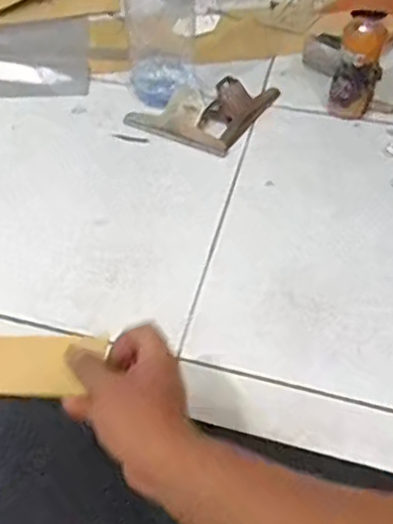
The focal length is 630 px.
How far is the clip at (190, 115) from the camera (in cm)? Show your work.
Edge pixels: (123, 122), (280, 93)
Physical size ~ 20.6 cm
Apparent size = sqrt((280 - 123)**2 + (122 - 93)**2) = 160 px
Depth = focal length * physical size / apparent size = 630 * 20.6 / 160 = 81.1 cm
